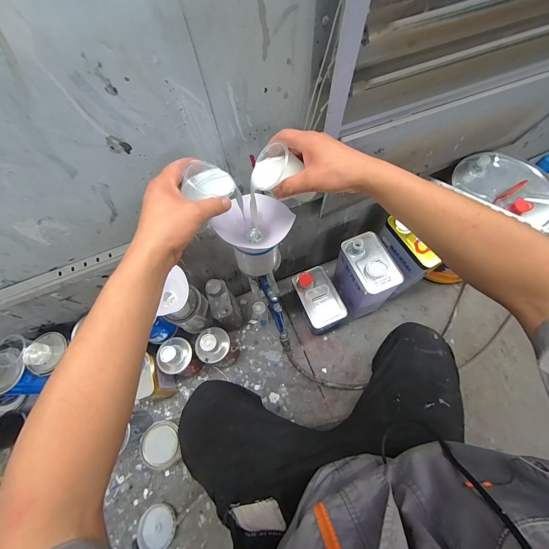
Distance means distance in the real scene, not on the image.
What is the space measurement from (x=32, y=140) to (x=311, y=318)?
67.6cm

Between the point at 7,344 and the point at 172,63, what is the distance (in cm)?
73.1

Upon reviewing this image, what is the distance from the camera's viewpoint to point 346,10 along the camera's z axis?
277mm

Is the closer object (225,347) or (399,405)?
(399,405)

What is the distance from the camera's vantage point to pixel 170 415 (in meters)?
0.806

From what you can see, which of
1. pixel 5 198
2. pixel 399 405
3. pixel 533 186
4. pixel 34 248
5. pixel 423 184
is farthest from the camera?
pixel 533 186

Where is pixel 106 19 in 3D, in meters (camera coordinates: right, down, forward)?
(-0.167, -0.254, 0.258)

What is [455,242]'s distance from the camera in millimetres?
289

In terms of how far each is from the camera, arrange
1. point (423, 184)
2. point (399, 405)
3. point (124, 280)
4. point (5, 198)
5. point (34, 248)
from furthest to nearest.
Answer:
1. point (399, 405)
2. point (34, 248)
3. point (5, 198)
4. point (423, 184)
5. point (124, 280)

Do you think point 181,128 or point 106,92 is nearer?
point 106,92

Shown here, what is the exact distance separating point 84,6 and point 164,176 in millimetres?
159

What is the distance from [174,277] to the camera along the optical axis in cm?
59.3

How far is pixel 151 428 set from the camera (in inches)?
26.39

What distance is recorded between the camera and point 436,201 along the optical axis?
11.27 inches

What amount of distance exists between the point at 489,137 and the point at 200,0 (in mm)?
771

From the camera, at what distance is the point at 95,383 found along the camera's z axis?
219mm

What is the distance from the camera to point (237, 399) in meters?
0.588

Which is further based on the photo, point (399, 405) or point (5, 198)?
point (399, 405)

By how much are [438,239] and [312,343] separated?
0.638m

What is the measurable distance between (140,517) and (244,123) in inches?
39.81

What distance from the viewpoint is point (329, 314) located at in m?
0.776

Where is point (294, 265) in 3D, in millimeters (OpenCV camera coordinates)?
(70, -33, 916)

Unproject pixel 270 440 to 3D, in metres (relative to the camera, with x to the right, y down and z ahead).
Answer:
(-0.007, 0.335, 0.524)
